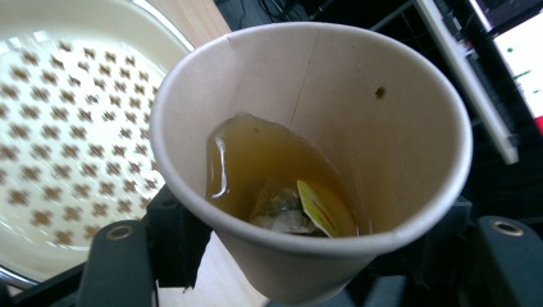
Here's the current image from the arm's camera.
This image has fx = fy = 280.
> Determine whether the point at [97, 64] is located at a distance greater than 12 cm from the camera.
yes
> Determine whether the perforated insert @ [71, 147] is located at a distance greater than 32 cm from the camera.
no
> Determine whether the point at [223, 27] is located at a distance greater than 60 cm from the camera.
no
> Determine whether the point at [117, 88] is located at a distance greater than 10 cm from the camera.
yes
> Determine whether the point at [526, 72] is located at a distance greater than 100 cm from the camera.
yes
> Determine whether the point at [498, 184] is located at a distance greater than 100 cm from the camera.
yes
